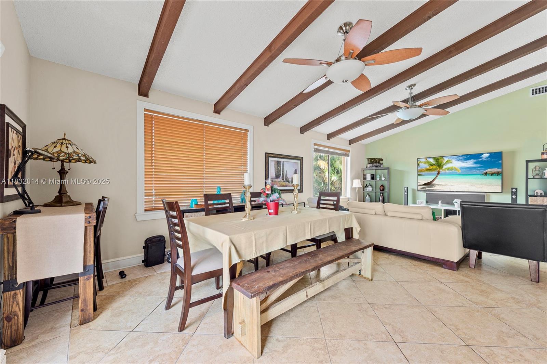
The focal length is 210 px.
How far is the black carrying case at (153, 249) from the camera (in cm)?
307.2
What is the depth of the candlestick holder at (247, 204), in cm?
236.0
